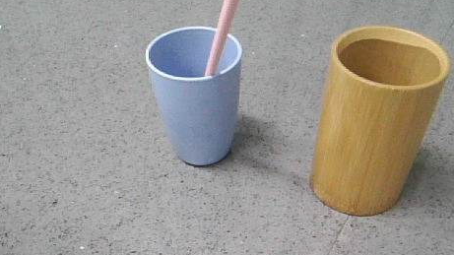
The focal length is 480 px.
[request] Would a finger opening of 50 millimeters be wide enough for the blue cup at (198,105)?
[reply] No.
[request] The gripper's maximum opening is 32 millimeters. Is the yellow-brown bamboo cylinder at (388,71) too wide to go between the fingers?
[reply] Yes.
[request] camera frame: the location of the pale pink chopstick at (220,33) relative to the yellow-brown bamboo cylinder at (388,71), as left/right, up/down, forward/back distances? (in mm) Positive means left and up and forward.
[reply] 131, 10, -60
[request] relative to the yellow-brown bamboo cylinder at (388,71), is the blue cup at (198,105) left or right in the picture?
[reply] left
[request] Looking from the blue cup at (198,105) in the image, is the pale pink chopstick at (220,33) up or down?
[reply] up
